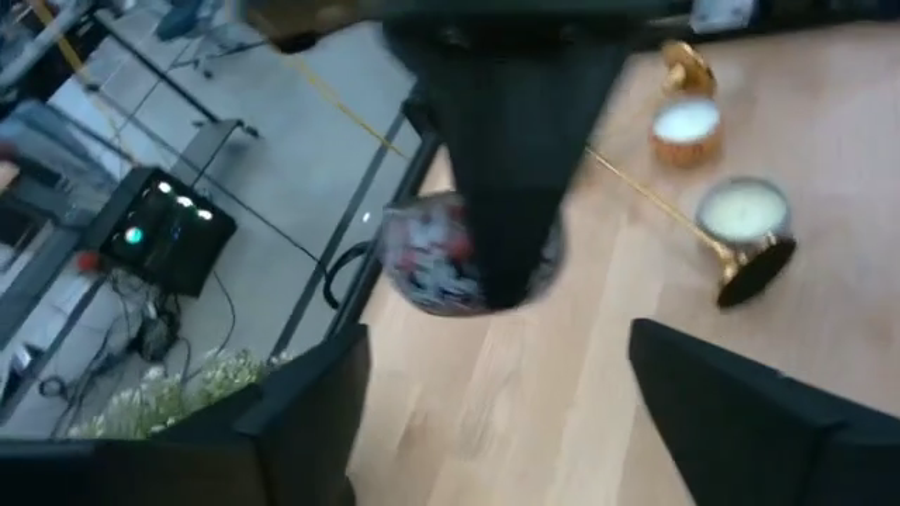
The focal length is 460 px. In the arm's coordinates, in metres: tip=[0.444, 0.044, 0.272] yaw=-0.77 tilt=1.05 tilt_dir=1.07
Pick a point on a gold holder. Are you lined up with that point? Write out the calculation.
Gold holder: at (754, 264)
Spot straight below the gripper: (635, 504)
Offset right in the picture ≈ 0.114 m
Offset up in the picture ≈ 0.129 m
Picture right, in the arm's axes = (cos(yaw), sin(yaw)) = (cos(-0.77), sin(-0.77)) = (0.718, -0.696)
Picture up, in the arm's axes = (-sin(yaw), cos(yaw)) = (0.696, 0.718)
Move = offset right × picture right + offset up × picture up = 0.114 × (0.718, -0.696) + 0.129 × (0.696, 0.718) = (0.172, 0.013) m
Target = tip + move = (0.444, 0.044) + (0.172, 0.013) = (0.616, 0.057) m
Length of the move = √(0.172² + 0.013²) = 0.172 m
Lined up (within 0.02 m)? 0.172 ≥ 0.02, so no
